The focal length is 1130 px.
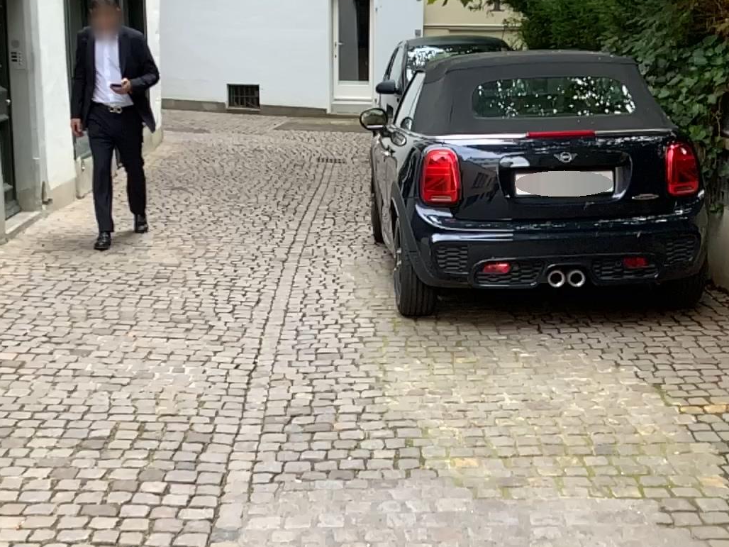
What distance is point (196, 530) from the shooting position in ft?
11.6

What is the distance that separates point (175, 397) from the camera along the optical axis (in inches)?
192

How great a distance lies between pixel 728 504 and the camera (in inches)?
147

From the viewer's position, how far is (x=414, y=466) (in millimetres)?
4097

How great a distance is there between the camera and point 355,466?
13.4 ft

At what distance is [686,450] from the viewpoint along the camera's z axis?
4229 mm

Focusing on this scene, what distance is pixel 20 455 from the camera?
163 inches
